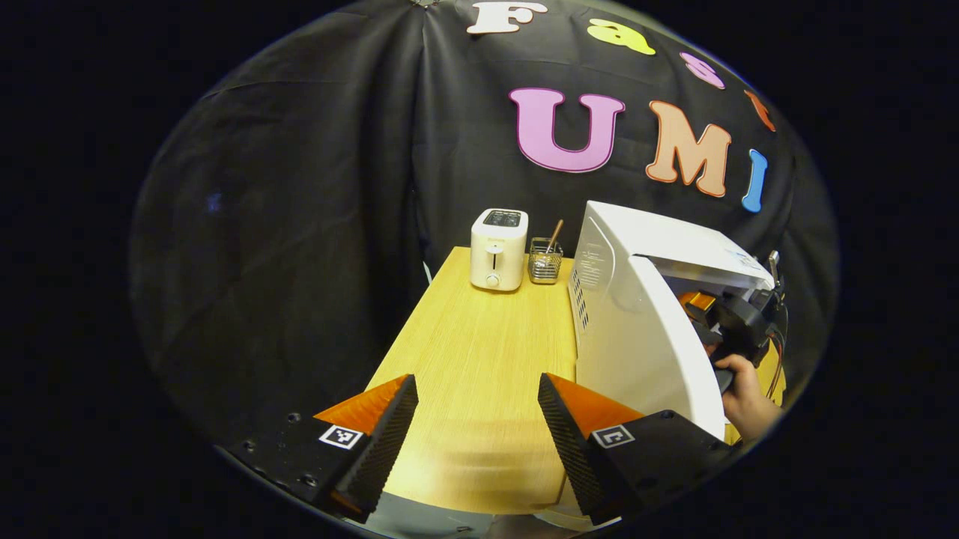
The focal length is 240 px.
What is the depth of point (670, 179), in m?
0.495
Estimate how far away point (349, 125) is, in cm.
35.6
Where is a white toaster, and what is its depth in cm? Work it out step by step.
Location: (497, 242)
Opposite edges: (470, 246), (524, 251)
Size in the image = √((524 − 470)² + (251 − 246)²) = 54 px
Real size ≈ 11.8 cm
Depth = focal length × real size / size in the image = 240 × 11.8 / 54 = 52.4 cm
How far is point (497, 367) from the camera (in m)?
0.366
